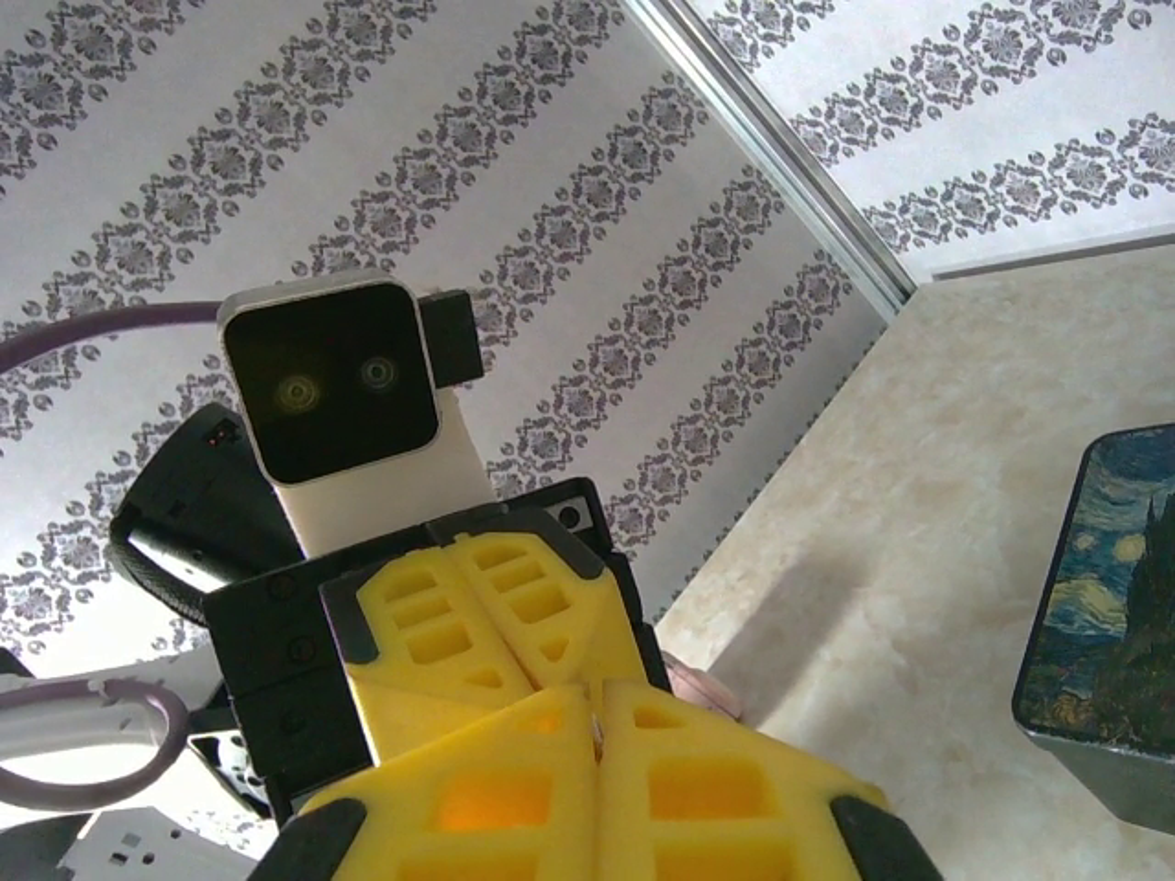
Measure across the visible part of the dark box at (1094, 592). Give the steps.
Real size: about 17.8 cm
Edges: (1094, 441), (1094, 793)
Size in pixels = 793 - 441 = 352 px
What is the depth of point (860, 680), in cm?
51.0
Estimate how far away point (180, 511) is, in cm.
22.4
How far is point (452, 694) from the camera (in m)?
0.109
